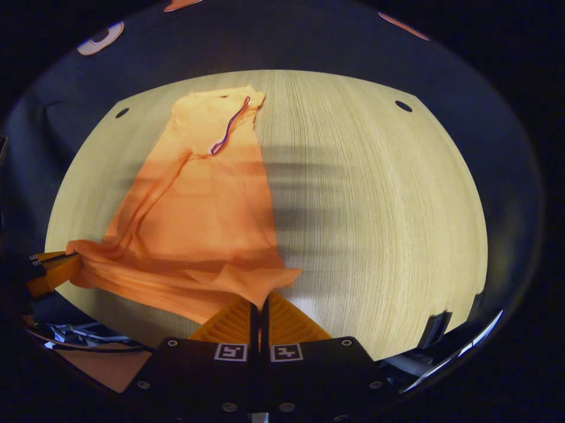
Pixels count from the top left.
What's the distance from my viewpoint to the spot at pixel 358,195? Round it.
Approximately 10 inches.
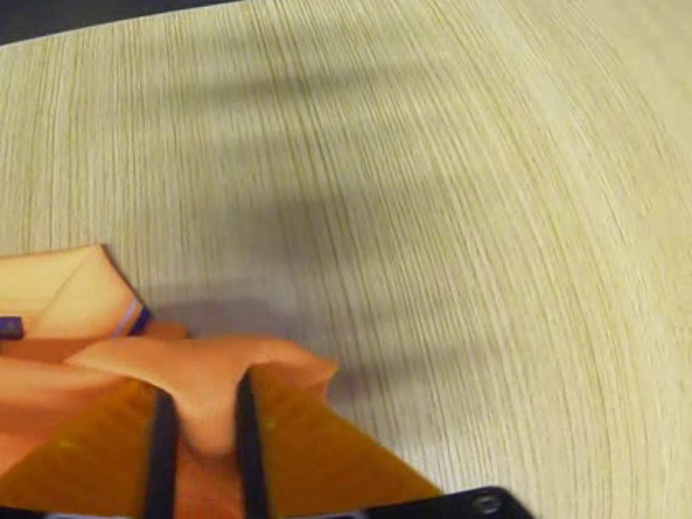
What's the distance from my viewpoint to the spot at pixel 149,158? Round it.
Approximately 10 inches.
